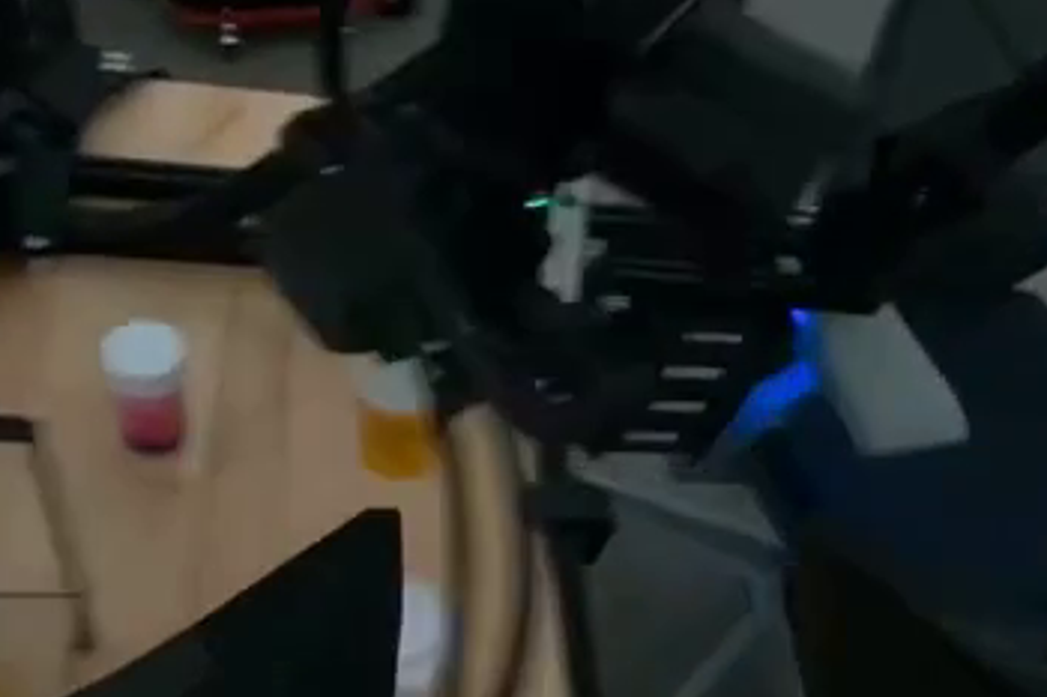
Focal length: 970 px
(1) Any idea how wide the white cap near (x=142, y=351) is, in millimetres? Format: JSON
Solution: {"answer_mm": 39}
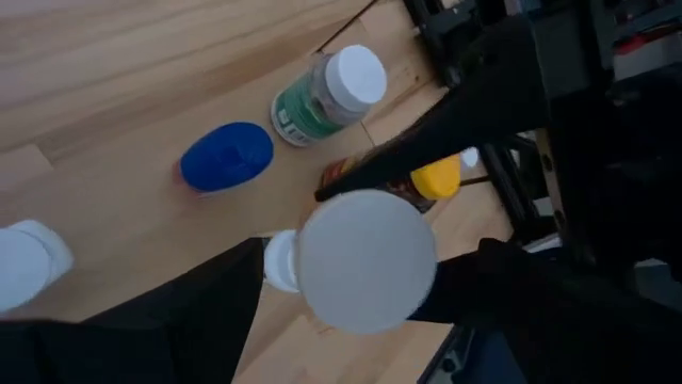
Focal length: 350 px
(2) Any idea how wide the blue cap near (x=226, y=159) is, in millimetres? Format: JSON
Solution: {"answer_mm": 38}
